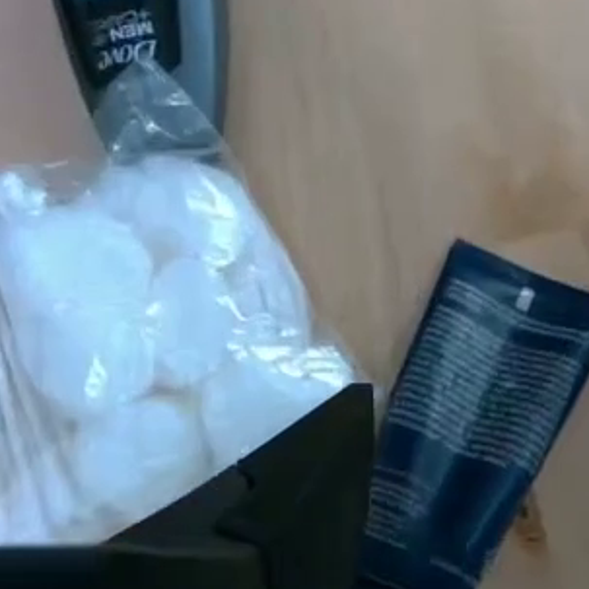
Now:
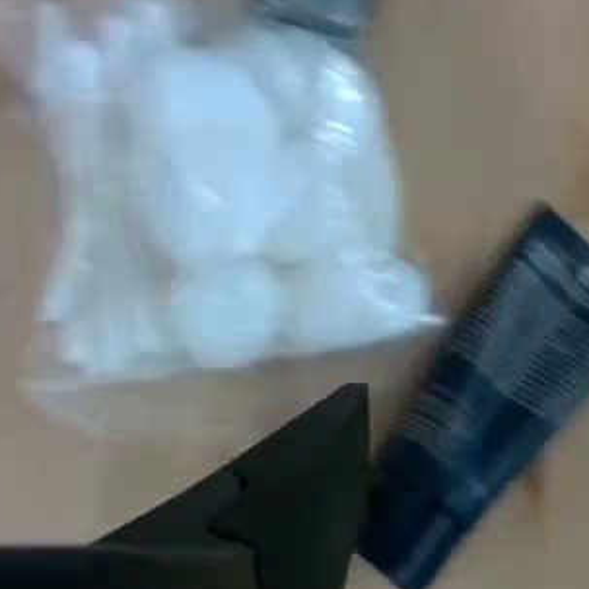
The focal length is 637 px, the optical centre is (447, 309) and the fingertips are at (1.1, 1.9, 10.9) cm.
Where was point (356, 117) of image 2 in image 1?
[229, 222]
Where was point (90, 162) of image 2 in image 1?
out of view
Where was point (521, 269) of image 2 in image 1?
[448, 314]
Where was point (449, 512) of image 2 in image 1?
out of view
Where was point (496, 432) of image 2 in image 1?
[461, 499]
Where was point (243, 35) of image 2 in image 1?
[100, 180]
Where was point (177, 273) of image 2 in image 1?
[78, 429]
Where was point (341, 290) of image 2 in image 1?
[253, 393]
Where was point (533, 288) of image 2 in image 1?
[466, 330]
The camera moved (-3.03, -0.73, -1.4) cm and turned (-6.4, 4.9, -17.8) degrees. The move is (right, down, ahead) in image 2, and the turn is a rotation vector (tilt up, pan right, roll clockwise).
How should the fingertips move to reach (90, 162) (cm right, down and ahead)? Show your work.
In image 1: out of view, so can't triangulate
Depth: about 14.4 cm
Right of the camera = (x - centre x) * depth / focal length = (90 - 447) * 14.4 / 637 = -8.1 cm
Down from the camera = (y - centre y) * depth / focal length = (162 - 309) * 14.4 / 637 = -3.3 cm
From the fingertips = (right, down, depth) - fingertips = (-8.1, -3.3, 14.4) - (1.1, 1.9, 10.9) = (-9.2, -5.2, 3.5) cm
Between the fingers? no
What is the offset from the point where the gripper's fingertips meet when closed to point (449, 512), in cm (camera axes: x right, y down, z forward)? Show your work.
In image 1: out of view, so can't triangulate
Depth: about 13.7 cm
Right of the camera = (x - centre x) * depth / focal length = (449 - 447) * 13.7 / 637 = 0.0 cm
Down from the camera = (y - centre y) * depth / focal length = (512 - 309) * 13.7 / 637 = 4.4 cm
From the fingertips = (right, down, depth) - fingertips = (0.0, 4.4, 13.7) - (1.1, 1.9, 10.9) = (-1.1, 2.5, 2.8) cm
Between the fingers? no
